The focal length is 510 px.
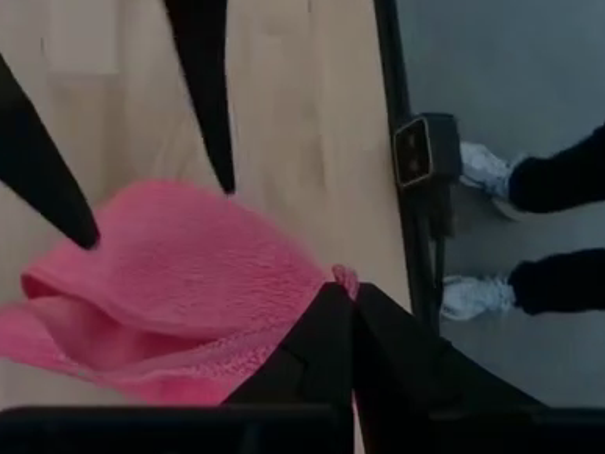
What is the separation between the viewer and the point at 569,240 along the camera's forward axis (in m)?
1.38

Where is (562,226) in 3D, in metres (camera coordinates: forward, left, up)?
(1.376, -0.712, 0.002)

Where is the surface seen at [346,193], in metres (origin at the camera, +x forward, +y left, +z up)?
(0.373, -0.032, 0.025)

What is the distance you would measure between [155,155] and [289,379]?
29.9 cm

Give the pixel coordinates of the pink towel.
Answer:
(272, 277)

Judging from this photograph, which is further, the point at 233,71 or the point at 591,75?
the point at 591,75

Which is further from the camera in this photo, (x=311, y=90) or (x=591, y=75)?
(x=591, y=75)

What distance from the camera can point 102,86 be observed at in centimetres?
33.8

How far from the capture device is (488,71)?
57.28 inches

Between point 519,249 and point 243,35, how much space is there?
1151 mm

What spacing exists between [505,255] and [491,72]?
1.780 feet

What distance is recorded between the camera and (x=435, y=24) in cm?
143.4

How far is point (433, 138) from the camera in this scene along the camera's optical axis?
340 millimetres

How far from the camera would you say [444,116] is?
34.5 centimetres

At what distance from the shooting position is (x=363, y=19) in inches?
15.91

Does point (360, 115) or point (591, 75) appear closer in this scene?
point (360, 115)

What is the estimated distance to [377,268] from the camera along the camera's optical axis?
0.37m

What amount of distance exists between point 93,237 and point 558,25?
1.76 meters
